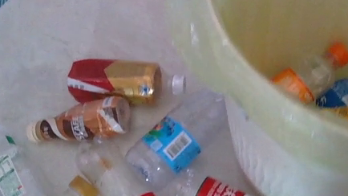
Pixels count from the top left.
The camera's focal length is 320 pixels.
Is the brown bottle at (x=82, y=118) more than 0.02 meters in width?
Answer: yes
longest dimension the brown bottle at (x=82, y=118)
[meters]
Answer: 0.170
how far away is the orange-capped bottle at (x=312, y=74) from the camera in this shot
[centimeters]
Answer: 42.7
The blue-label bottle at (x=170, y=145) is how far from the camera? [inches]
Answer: 16.0
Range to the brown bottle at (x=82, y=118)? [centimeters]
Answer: 45.7
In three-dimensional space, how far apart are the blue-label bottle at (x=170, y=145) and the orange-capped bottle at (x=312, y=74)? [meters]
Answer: 0.214
